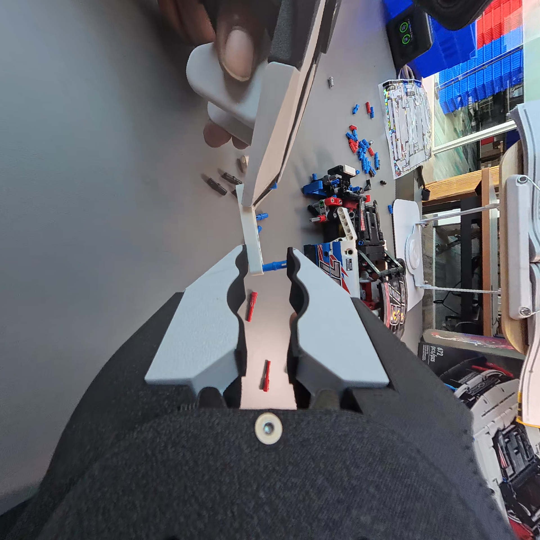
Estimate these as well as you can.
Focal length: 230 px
A string stretched from the blue pin at pixel (274, 266) to the surface at (188, 227) would measure 7.2cm.
The surface at (99, 316) and the beam at pixel (250, 233) sit about 9.7cm from each other.
In the real scene, the surface at (10, 273) and the surface at (269, 154) are separated by 13.5cm, point to point.
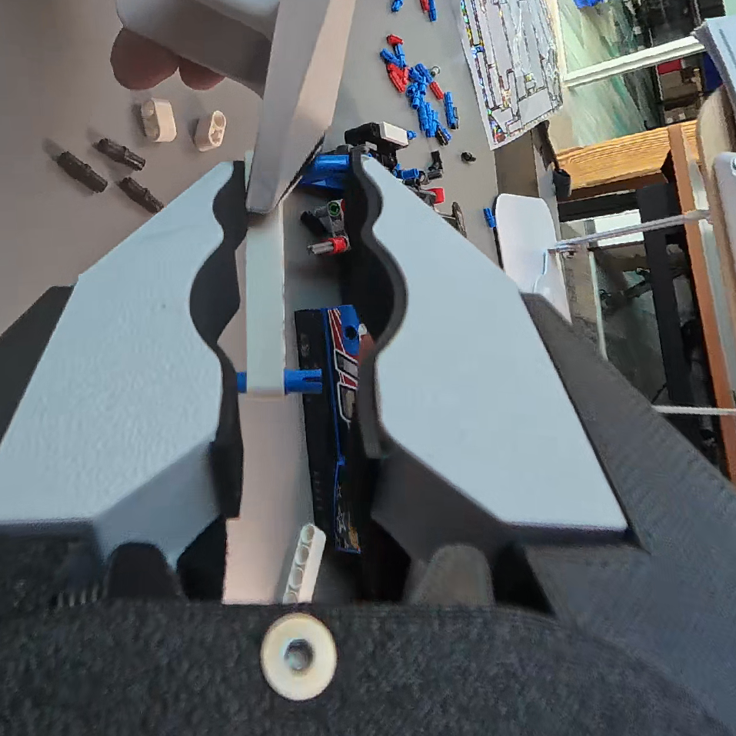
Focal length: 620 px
A string stretched from the beam at pixel (265, 300) to the pin at pixel (303, 378) would measure 1.9cm.
The surface at (479, 362) and the surface at (455, 28) sit about 46.3cm from each other.
In the real scene, the surface at (546, 379) and the surface at (19, 324) are separated by 7.2cm, point to point.
